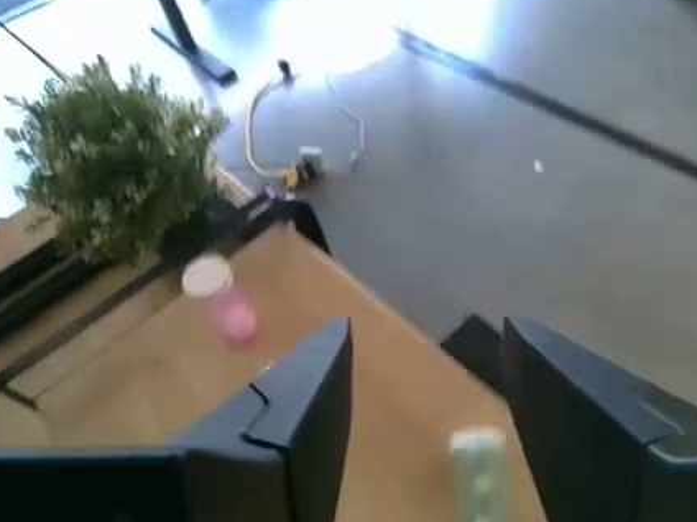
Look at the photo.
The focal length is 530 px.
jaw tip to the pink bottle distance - 8.6 inches.
